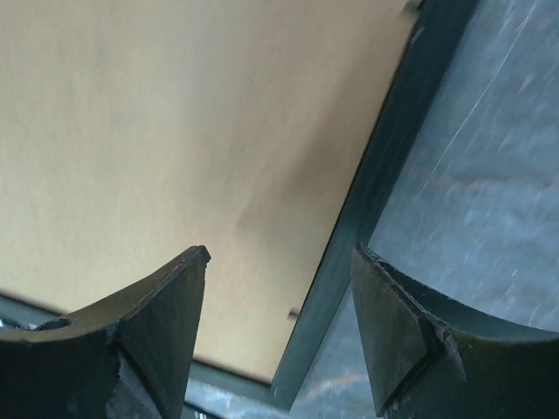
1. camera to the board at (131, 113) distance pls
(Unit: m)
0.161 m
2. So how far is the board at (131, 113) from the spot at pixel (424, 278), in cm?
15.4 cm
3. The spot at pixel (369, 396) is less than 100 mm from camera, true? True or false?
false
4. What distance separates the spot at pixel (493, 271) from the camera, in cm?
17.4 cm
